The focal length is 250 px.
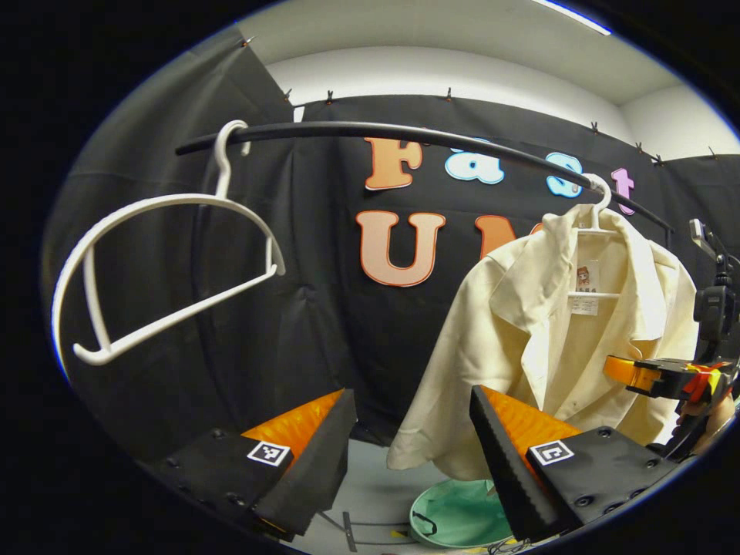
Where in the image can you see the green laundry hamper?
(459, 512)

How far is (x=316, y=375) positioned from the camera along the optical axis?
102.2 centimetres

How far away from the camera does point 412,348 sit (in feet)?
3.320

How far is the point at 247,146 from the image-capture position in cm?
21.0

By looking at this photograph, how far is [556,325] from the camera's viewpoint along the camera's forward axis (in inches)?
9.98

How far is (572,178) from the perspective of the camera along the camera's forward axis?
0.714ft

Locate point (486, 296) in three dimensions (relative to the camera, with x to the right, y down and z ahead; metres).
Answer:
(0.163, 0.030, 0.317)

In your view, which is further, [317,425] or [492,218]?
[492,218]

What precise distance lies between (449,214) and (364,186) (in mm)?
369

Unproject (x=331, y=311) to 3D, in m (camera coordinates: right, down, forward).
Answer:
(-0.175, 0.170, 1.098)

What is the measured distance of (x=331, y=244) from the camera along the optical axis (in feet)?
3.511

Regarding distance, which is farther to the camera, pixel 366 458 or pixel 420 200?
pixel 366 458

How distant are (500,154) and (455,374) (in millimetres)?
347

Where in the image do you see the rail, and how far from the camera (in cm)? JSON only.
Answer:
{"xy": [382, 132], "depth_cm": 20.7}

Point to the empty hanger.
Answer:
(151, 270)

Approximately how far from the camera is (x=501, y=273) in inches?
12.01

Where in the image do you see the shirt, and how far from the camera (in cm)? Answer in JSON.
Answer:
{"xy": [536, 339], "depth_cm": 24.5}

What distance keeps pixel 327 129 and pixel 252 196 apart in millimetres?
687

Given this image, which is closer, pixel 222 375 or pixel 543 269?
pixel 543 269

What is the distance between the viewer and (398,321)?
101.2cm

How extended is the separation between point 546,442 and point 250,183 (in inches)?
37.42
